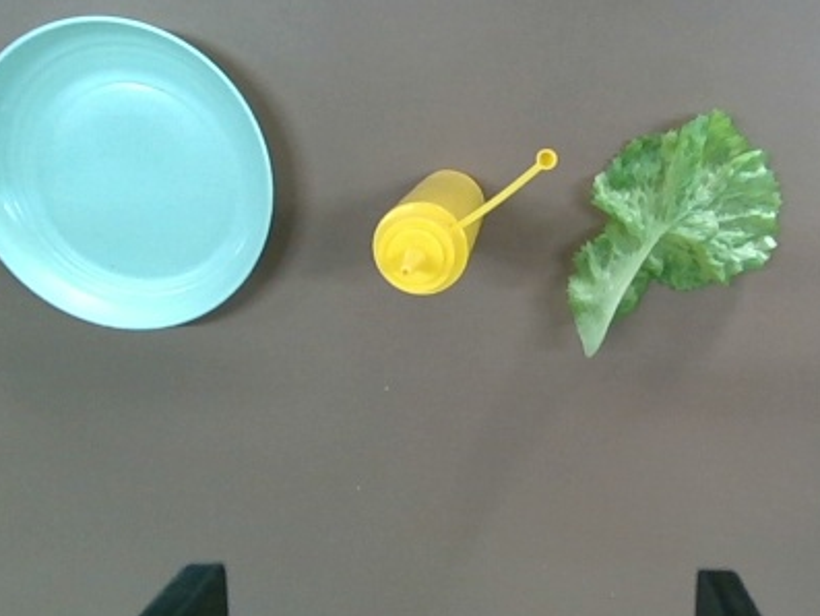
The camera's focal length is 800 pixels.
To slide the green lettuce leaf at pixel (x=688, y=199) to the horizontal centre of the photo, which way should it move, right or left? Left
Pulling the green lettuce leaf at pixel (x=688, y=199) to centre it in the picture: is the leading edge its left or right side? Left
